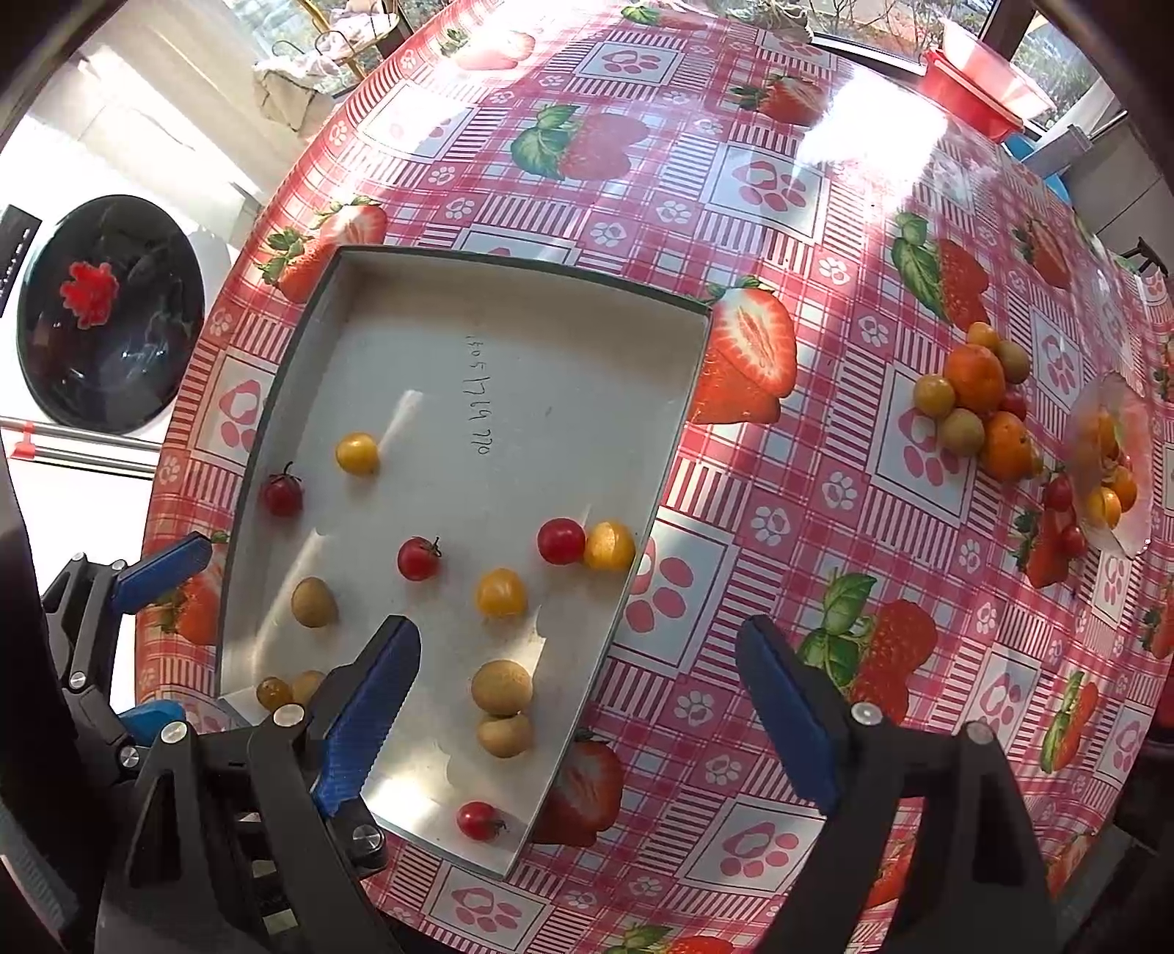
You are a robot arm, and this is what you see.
(1) Could you tell me the width of the red cherry tomato @ (560, 538)?
Solution: 2.1 cm
(2) Measure the width of the yellow cherry tomato @ (609, 541) from the image.
Solution: 2.1 cm
